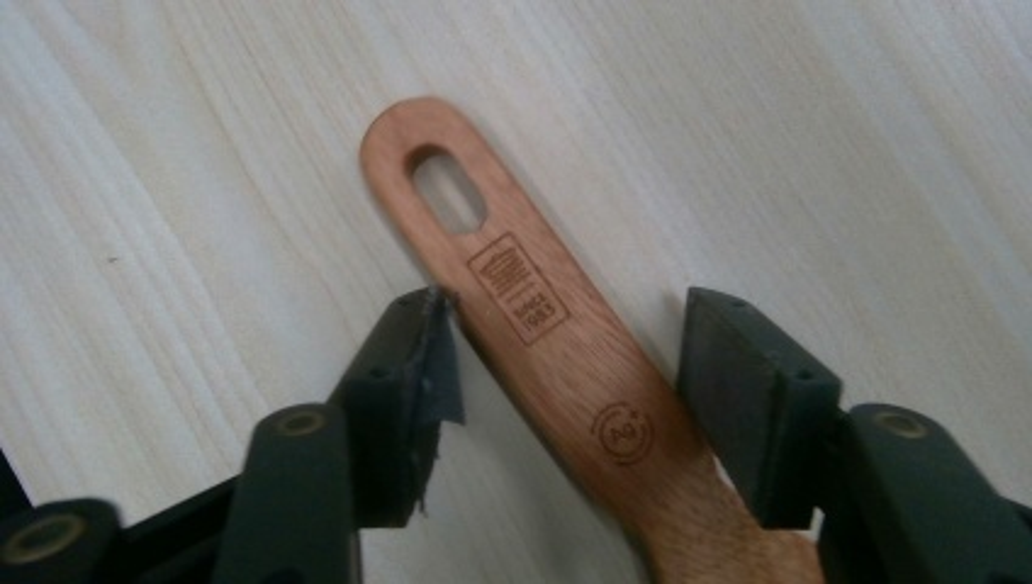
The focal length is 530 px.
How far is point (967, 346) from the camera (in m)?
0.114
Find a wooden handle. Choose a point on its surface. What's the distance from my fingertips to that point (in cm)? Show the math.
Where the fingertips would meet: pixel (557, 322), depth ≈ 11.2 cm
Wooden handle: pixel (592, 395), depth ≈ 10.3 cm
Ahead = object depth - fingertip depth = 10.3 - 11.2 = -0.9 cm
Right of the fingertips ≈ 0.6 cm
Down from the fingertips ≈ 1.4 cm
Total distance = √(ahead² + right² + down²) = √((-0.9)² + 0.6² + 1.4²) = 1.8 cm
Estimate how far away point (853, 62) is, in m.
0.116
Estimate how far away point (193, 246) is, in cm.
11.4
